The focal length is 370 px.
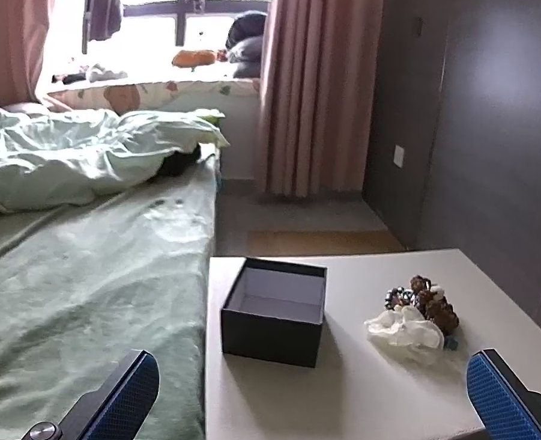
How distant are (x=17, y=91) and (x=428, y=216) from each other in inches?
83.28

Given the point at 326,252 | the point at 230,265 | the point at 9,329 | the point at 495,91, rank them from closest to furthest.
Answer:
the point at 9,329 → the point at 230,265 → the point at 495,91 → the point at 326,252

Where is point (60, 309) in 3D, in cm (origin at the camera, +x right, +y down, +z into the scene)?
(-27.4, 10.9, 41.5)

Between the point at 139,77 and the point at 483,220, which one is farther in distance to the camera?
the point at 139,77

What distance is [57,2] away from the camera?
5.143 ft

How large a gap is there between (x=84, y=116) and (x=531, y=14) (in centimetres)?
151.3

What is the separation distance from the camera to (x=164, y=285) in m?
0.493

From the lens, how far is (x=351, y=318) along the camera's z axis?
1.446ft

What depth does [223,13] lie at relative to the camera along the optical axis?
8.100ft

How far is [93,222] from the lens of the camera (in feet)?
2.199

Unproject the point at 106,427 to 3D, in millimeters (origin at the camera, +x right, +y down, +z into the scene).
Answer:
(-42, 50, 75)

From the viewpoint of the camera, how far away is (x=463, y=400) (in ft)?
0.992

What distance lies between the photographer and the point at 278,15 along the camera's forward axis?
157.7cm

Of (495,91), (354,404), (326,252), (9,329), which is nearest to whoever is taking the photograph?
(354,404)

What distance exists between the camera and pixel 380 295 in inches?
19.06

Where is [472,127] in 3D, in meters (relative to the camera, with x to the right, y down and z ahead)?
(0.643, -0.309, 1.041)

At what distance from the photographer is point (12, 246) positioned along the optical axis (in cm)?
55.9

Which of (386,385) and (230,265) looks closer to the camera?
(386,385)

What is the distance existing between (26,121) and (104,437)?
145.6 cm

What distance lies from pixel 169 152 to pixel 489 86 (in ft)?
3.104

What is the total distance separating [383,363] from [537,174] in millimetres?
734

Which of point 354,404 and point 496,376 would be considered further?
point 354,404

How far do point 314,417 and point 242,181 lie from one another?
1.789 m
